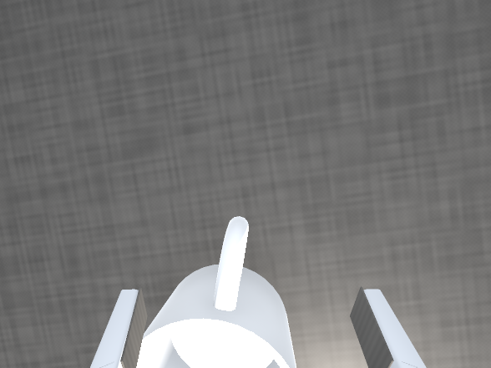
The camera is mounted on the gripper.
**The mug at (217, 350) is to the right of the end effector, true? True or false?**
false

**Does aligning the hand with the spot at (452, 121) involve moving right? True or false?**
true

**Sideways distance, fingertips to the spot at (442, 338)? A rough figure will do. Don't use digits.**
right five inches

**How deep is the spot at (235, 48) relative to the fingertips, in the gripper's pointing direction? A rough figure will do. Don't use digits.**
five inches

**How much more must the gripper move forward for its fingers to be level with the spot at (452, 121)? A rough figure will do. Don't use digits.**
four inches

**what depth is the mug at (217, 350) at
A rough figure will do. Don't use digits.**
eight inches

